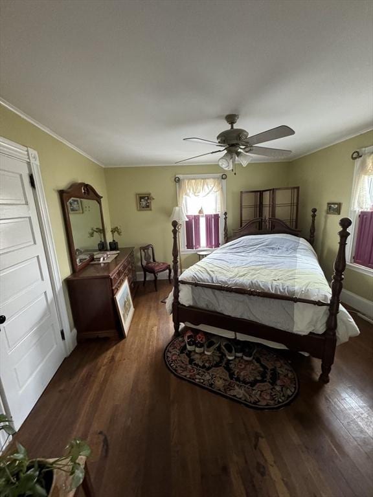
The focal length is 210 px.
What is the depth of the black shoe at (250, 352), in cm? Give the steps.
Edges: (249, 342), (249, 360)
Real span across the line of sight ~ 19.2 cm
Span in the image = 360 - 342 = 18 px
Distance = focal length * real span / span in the image = 210 * 19.2 / 18 = 224.0 cm
